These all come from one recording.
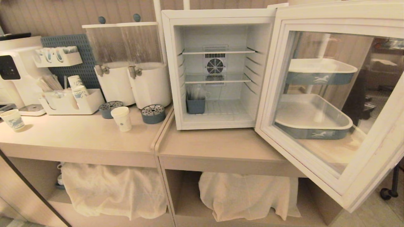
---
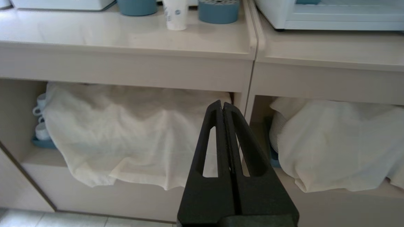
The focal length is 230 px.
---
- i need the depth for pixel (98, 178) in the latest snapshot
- 84.1 cm
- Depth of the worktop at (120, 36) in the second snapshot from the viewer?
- 55.3 cm
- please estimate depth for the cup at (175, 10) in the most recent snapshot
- 55.3 cm
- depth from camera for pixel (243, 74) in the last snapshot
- 52.4 cm
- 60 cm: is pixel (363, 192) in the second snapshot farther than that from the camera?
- yep
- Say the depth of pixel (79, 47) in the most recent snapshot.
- 51.1 cm
